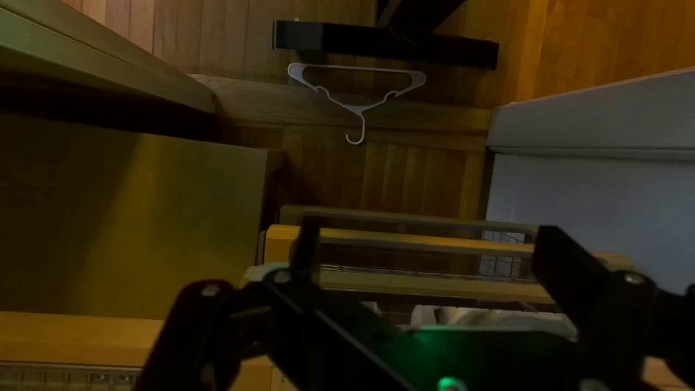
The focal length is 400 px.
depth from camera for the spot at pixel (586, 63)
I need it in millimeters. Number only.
1179

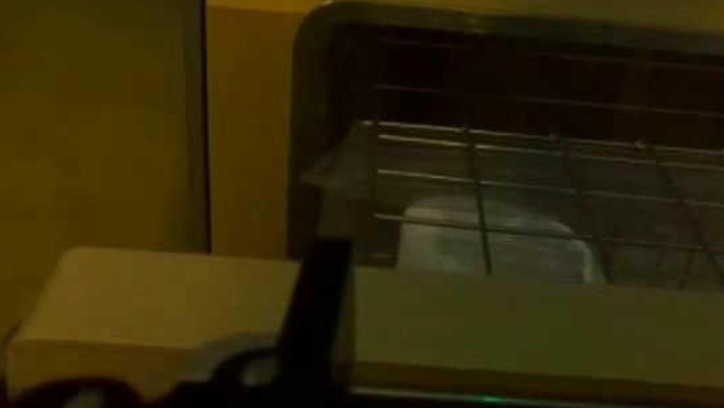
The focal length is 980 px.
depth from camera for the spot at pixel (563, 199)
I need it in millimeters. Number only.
369

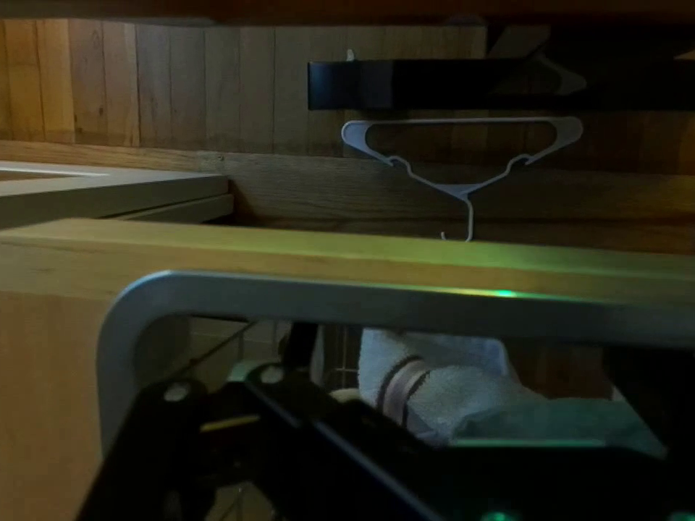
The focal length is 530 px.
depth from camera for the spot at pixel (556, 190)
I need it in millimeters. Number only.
837

